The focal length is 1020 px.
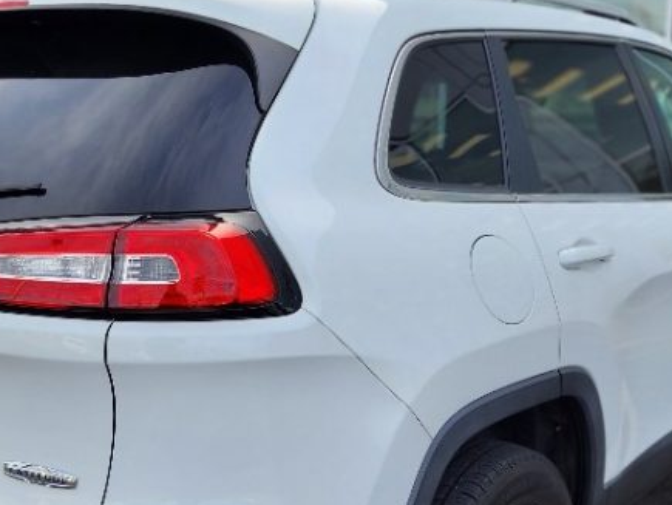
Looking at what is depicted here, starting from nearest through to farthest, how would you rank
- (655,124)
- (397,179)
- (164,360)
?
1. (164,360)
2. (397,179)
3. (655,124)

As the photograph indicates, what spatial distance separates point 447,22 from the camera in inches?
96.1

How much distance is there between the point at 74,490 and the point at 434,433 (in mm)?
691

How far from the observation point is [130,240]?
1694 millimetres

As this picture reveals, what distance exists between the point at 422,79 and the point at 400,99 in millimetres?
128

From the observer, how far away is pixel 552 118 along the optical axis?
2944 millimetres

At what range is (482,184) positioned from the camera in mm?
2369

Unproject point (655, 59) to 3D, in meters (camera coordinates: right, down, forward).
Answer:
(1.08, -0.65, 3.55)

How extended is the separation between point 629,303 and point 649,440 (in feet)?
1.70

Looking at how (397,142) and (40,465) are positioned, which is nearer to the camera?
(40,465)

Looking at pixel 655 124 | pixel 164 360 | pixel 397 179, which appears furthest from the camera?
pixel 655 124

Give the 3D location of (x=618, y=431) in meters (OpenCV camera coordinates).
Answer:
(0.77, 0.49, 2.77)

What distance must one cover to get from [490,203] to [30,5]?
3.47 ft

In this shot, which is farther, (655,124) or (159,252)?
(655,124)

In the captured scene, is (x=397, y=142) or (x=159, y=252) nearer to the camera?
(x=159, y=252)

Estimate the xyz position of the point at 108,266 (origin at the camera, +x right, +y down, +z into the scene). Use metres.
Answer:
(-0.38, 0.02, 1.68)

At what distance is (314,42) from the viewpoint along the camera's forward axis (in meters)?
2.05

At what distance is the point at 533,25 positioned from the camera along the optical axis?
284 cm

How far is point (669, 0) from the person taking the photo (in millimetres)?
10939

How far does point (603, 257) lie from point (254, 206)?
1.18 metres

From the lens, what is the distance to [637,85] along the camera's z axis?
3347mm

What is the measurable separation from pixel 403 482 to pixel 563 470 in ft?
3.03

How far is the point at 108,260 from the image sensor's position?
5.53 feet
